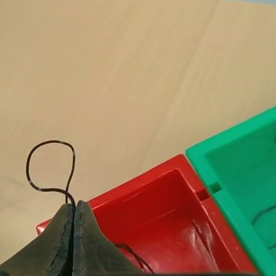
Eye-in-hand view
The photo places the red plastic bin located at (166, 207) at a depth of 29.0cm.
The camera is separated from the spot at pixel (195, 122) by 35.0cm.
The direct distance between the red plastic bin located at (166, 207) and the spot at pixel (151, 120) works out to 10.2cm.
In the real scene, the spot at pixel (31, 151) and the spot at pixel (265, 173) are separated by 23.0cm, point to point.
